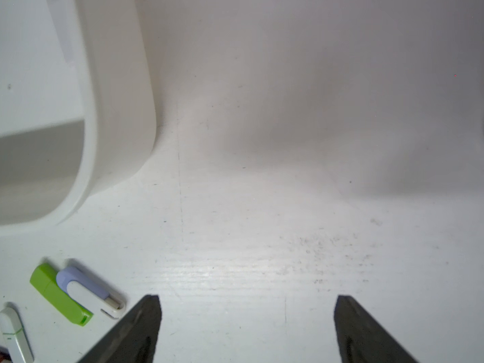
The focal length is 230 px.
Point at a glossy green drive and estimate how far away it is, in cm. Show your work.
Position in the image: (42, 279)
Opposite edges: (35, 268), (87, 322)
Span in the image = √((87 − 35)² + (322 − 268)²) = 75 px
Physical span ≈ 5.8 cm
Distance = focal length × physical span / span in the image = 230 × 5.8 / 75 = 17.8 cm
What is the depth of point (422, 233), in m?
0.135
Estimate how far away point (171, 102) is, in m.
0.147
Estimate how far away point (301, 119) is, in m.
0.135
